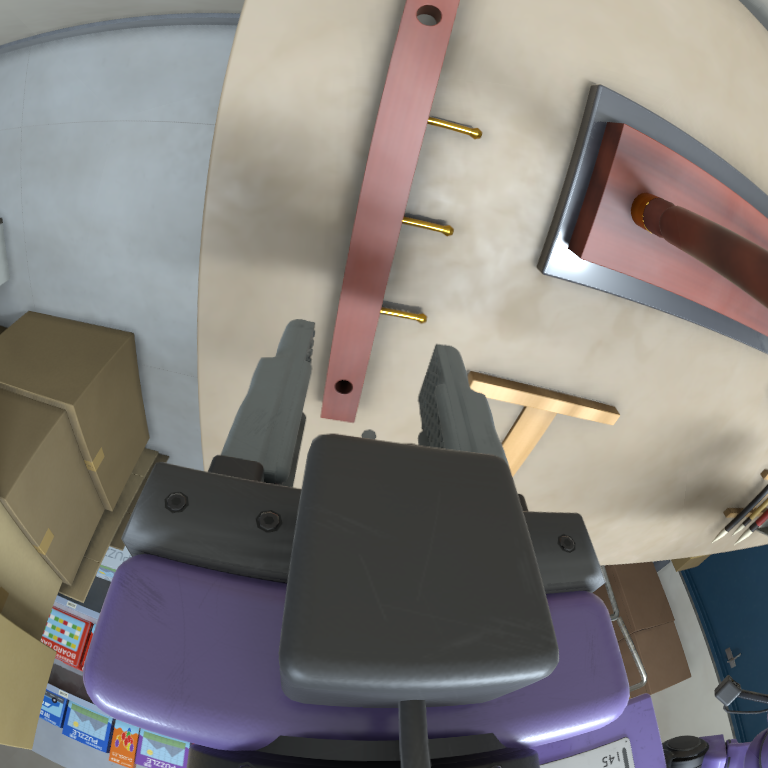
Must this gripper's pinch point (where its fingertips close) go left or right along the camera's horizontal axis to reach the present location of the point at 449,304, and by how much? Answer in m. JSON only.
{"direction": "right", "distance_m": 0.046}

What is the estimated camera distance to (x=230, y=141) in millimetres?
173

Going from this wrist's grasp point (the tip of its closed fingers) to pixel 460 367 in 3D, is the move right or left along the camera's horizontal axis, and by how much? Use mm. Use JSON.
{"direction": "right", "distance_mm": 34}

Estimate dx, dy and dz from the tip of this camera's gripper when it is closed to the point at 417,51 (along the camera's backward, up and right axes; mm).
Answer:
(22, 145, 21)

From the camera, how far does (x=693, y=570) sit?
6.513 feet

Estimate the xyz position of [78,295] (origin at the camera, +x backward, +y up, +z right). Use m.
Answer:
(-1.010, 0.295, -1.019)

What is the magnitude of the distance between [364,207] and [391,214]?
14 millimetres

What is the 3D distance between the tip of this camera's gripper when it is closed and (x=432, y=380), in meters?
0.028

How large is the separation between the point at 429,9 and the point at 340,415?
250 millimetres

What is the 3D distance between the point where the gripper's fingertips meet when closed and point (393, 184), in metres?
0.092

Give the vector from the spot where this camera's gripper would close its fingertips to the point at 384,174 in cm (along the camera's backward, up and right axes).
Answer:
(-1.6, 9.4, 0.6)

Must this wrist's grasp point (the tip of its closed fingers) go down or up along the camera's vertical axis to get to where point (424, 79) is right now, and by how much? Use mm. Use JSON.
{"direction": "up", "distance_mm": 133}

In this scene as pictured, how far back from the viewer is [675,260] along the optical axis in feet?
0.600

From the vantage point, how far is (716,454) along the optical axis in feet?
1.127

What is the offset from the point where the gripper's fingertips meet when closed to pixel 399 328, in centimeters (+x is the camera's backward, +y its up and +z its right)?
(-8.9, 2.6, 1.6)

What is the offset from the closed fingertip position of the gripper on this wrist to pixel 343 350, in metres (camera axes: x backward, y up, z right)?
(-0.077, 0.011, -0.019)

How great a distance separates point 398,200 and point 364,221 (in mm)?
20

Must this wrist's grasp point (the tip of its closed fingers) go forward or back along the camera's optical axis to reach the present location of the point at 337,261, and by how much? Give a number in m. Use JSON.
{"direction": "forward", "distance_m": 0.062}

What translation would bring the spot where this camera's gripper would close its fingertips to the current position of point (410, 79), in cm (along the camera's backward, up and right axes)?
(1.4, 13.3, 1.8)

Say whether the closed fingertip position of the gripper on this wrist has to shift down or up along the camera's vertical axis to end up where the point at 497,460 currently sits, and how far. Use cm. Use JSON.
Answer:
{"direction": "down", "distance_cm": 2.1}
